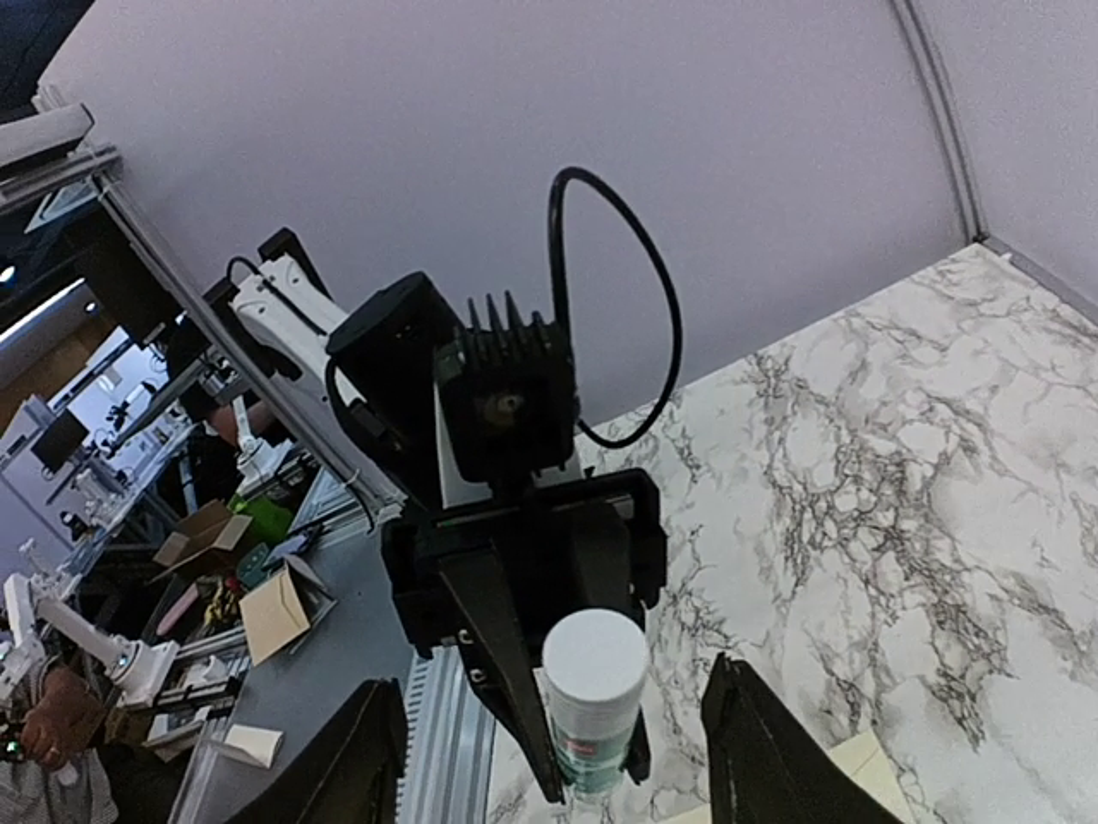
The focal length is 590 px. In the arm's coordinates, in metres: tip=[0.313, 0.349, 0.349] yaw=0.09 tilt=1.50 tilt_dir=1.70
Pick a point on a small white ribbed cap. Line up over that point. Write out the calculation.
Small white ribbed cap: at (596, 651)
Where the gripper would land: (560, 724)
Offset right in the image ≈ 0.011 m
Offset up in the image ≈ 0.009 m
Image right, in the arm's axes = (cos(yaw), sin(yaw)) = (cos(0.09), sin(0.09)) = (0.996, 0.090)
Image up, in the arm's axes = (-sin(yaw), cos(yaw)) = (-0.090, 0.996)
Move = offset right × image right + offset up × image up = 0.011 × (0.996, 0.090) + 0.009 × (-0.090, 0.996) = (0.010, 0.010) m
New position = tip + move = (0.313, 0.349) + (0.010, 0.010) = (0.323, 0.359) m
Length of the move = √(0.010² + 0.010²) = 0.014 m
Lined up before moving (within 0.02 m)? 0.014 < 0.02, so yes
